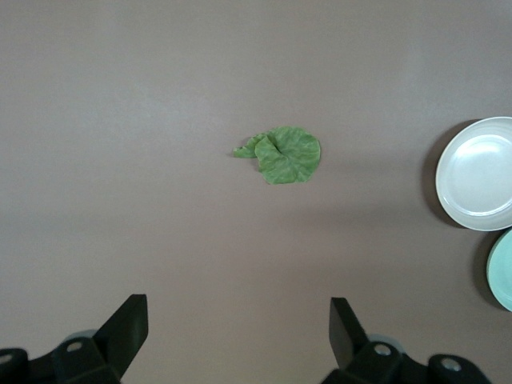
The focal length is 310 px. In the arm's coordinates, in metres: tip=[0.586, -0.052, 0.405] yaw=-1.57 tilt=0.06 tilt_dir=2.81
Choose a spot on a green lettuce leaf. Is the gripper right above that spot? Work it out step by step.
Green lettuce leaf: at (286, 151)
Spot straight below the gripper: (257, 197)
Error right in the image ~ 0.054 m
Error up in the image ~ 0.083 m
Image right, in the arm's axes = (cos(yaw), sin(yaw)) = (cos(-1.57), sin(-1.57)) = (0.001, -1.000)
Image up, in the arm's axes = (-sin(yaw), cos(yaw)) = (1.000, 0.001)
Move = error right * image right + error up * image up = 0.054 * (0.001, -1.000) + 0.083 * (1.000, 0.001) = (0.083, -0.054) m
Goal = tip + move = (0.586, -0.052) + (0.083, -0.054) = (0.669, -0.106) m
Length of the move = sqrt(0.083**2 + (-0.054)**2) = 0.099 m
Lined up (within 0.02 m)? 0.099 >= 0.02, so no
